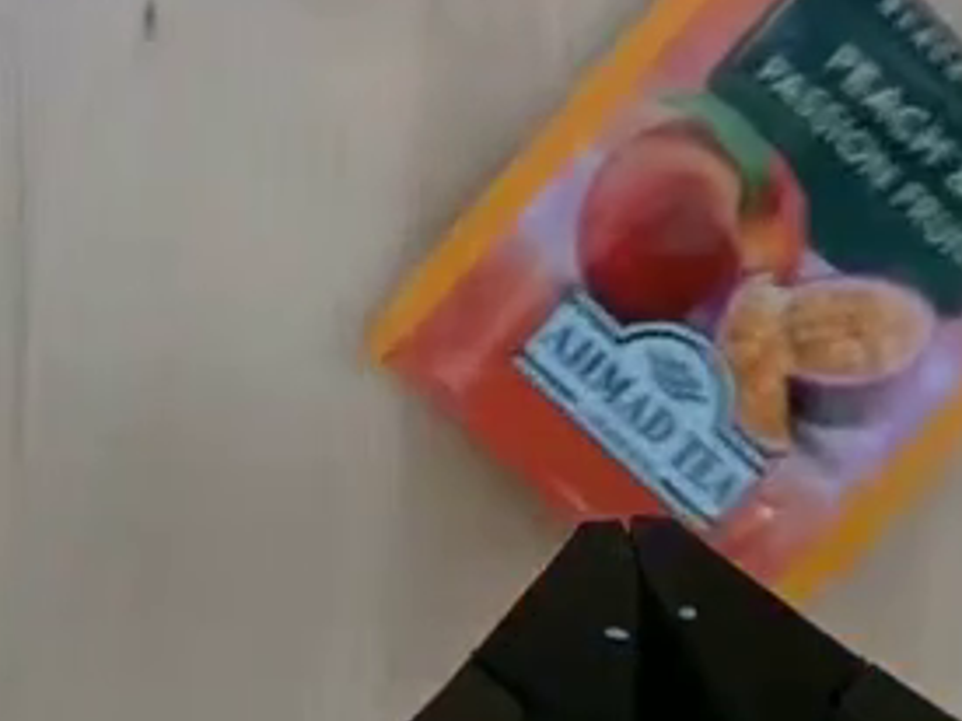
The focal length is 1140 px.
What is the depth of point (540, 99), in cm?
14.4
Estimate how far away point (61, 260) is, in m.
0.142
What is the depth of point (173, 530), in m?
0.145
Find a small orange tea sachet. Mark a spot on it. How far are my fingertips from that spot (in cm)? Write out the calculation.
Where the fingertips would meet: pixel (591, 571), depth: about 11.0 cm
Small orange tea sachet: pixel (792, 243), depth: about 14.1 cm
Forward = object depth - fingertip depth = 14.1 - 11.0 = 3.1 cm
Right of the fingertips: about 2.8 cm
Down from the fingertips: about -3.5 cm
Total distance = sqrt(forward^2 + right^2 + down^2) = sqrt(3.1^2 + 2.8^2 + (-3.5)^2) = 5.4 cm
